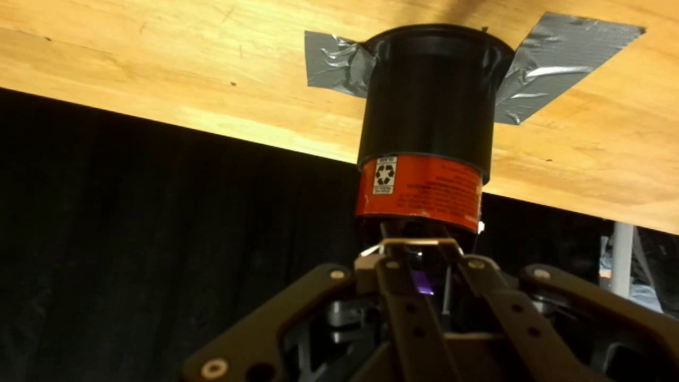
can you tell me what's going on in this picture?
a dark gripper is at a black cylinder with an orange-red label, which sits against a light wooden board with grey tape on either side.

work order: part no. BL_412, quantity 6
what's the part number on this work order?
BL_412

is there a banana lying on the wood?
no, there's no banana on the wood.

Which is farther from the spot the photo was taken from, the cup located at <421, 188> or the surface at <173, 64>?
the surface at <173, 64>

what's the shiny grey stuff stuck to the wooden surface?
it looks like strips of duct tape.

